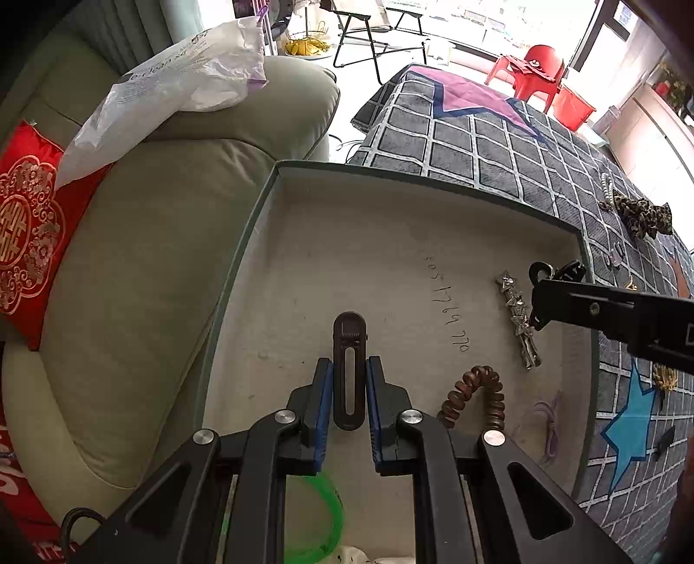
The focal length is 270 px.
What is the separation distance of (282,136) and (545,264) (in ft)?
1.173

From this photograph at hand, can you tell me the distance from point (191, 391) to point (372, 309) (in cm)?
31.0

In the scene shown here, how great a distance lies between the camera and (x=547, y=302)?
10.6 centimetres

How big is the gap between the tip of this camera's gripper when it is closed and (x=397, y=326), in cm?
3.4

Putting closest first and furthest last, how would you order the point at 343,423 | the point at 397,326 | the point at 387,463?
the point at 387,463
the point at 343,423
the point at 397,326

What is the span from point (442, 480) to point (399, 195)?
0.474ft

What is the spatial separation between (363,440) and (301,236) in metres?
0.122

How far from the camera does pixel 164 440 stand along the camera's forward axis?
28.0 centimetres

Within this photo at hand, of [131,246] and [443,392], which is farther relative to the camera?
[131,246]

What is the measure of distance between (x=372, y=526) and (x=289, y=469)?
9.0 cm

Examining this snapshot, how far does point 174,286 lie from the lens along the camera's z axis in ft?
0.870

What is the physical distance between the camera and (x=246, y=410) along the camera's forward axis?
128 millimetres

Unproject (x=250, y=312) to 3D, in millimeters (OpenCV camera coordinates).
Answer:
(-55, 9, 140)

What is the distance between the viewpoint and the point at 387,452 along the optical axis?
2.79 inches

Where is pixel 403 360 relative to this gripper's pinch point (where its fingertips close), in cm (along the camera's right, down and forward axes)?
(2.8, -0.1, 0.7)

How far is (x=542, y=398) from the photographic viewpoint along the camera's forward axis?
0.422 ft

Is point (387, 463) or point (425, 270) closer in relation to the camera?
point (387, 463)

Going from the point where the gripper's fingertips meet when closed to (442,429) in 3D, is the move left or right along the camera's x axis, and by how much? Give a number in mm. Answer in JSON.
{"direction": "right", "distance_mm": 29}

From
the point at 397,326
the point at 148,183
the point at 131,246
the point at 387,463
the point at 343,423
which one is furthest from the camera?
the point at 148,183

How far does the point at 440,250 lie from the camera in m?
0.157

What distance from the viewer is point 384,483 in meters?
0.116

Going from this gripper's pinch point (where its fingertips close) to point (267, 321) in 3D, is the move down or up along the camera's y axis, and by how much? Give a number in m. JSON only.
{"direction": "up", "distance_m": 0.021}

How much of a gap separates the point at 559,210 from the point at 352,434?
253 mm

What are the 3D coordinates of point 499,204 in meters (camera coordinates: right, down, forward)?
(0.093, -0.057, 0.141)

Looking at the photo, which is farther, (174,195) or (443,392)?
(174,195)

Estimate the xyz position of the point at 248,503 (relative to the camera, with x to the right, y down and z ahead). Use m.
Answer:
(-0.024, 0.049, 0.046)

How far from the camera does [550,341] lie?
14.0cm
